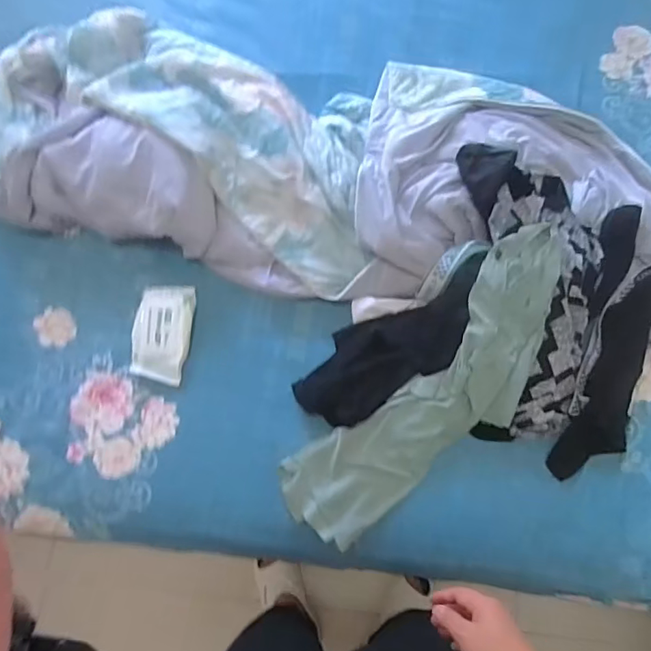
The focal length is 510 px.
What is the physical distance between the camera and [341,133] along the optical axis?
0.975m

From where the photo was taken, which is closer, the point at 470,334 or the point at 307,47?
the point at 470,334

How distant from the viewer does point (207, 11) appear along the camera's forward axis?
1.145 metres

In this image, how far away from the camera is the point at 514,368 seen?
79.5cm

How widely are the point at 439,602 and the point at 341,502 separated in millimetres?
287

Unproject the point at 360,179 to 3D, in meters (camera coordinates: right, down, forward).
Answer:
(0.064, -0.233, 0.878)

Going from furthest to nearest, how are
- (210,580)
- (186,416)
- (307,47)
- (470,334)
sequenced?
(307,47), (210,580), (186,416), (470,334)

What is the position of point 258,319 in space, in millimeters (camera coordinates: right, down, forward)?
(-116, -4, 937)

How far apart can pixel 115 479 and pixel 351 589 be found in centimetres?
68.6

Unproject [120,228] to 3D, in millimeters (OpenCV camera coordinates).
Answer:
(-336, -153, 914)

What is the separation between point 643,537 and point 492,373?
1.227 ft

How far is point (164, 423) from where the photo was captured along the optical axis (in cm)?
87.7

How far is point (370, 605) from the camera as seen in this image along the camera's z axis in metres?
1.193

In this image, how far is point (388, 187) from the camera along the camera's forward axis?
34.55 inches

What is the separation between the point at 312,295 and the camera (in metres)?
0.898

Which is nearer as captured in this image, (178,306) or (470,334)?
(470,334)

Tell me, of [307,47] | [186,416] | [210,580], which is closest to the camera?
[186,416]

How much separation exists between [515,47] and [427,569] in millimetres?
1034

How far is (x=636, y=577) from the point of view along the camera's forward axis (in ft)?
2.501

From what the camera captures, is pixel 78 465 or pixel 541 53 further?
pixel 541 53

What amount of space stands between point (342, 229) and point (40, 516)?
2.336 ft

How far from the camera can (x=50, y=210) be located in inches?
36.96

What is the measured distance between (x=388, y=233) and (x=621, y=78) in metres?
0.620
